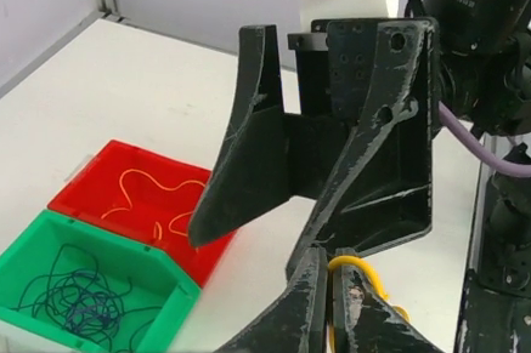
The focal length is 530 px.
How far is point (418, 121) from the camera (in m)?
0.24
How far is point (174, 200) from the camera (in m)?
0.64
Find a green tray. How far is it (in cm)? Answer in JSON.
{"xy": [66, 245], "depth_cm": 56.7}
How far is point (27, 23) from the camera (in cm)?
81.0
